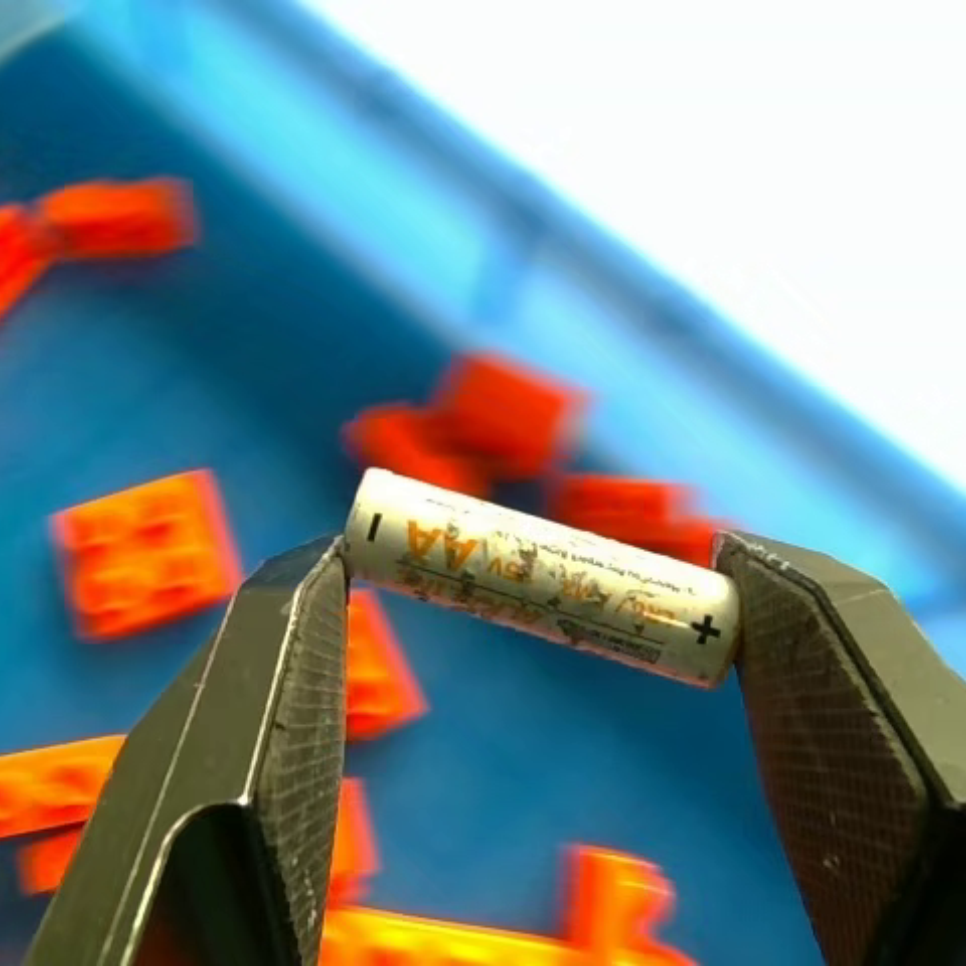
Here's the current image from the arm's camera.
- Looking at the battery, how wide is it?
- 1.3 centimetres
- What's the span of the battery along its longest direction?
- 4.8 centimetres
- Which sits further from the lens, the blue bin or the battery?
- the blue bin
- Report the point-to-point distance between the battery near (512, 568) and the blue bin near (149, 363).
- 13.3 centimetres
